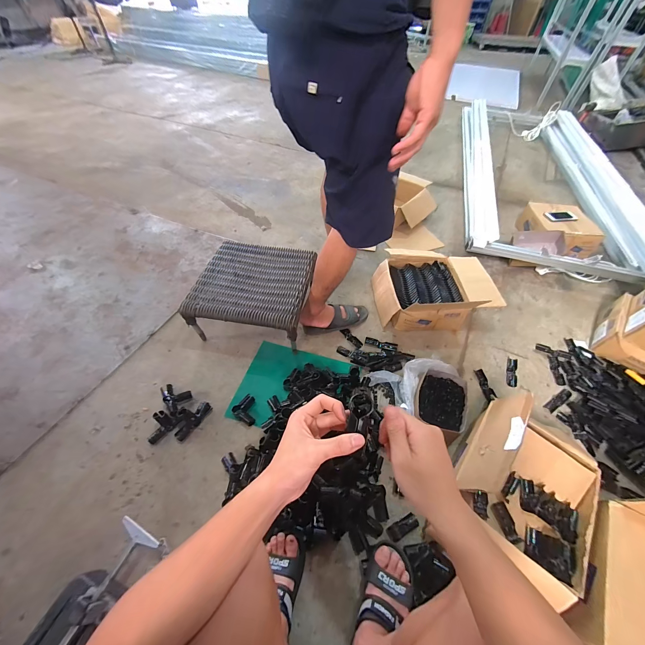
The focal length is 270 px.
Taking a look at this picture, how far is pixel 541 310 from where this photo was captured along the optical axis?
4.019ft

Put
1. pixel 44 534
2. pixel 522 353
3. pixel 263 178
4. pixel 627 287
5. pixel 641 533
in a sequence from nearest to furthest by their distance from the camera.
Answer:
1. pixel 641 533
2. pixel 44 534
3. pixel 522 353
4. pixel 627 287
5. pixel 263 178

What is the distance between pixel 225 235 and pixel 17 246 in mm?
1037

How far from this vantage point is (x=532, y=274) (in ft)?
4.44

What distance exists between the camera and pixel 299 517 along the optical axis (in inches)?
27.22

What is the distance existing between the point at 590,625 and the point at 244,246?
4.586 feet

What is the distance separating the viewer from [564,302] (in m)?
1.25

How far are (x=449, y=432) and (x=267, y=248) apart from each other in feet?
3.15

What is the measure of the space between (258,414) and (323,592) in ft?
1.63

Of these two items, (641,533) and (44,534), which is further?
(44,534)

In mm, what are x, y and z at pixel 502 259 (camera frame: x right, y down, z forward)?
(923, -325, 1397)

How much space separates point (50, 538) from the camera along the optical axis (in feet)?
2.24

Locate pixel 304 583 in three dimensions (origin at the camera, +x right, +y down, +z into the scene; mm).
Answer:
(-44, 653, 680)

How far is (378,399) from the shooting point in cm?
95.1

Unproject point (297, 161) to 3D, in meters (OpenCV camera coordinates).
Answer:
(-0.199, -1.268, 2.143)

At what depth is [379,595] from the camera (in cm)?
59.0

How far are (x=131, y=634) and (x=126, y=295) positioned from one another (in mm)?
1267

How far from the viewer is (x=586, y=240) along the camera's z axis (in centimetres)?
135.7

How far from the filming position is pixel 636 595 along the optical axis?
54.1cm

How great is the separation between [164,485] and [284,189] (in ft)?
5.82

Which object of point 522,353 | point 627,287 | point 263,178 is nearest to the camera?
point 522,353

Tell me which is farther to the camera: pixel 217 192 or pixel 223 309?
pixel 217 192

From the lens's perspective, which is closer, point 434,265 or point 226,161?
point 434,265
